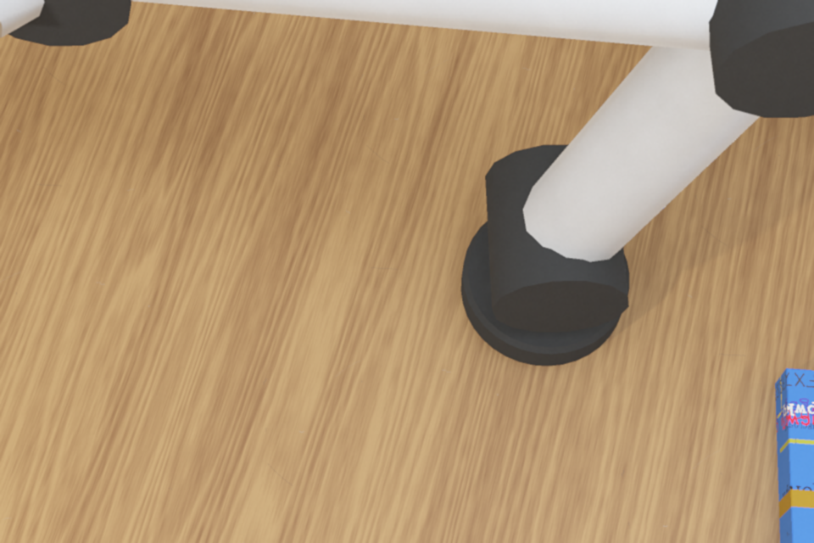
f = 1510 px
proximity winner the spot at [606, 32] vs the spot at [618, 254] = The spot at [606, 32].
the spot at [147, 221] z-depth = 1.224 m.
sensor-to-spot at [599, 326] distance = 1.158 m.
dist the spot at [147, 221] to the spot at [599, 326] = 0.373 m.
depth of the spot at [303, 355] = 1.181 m.
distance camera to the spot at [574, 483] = 1.144 m.
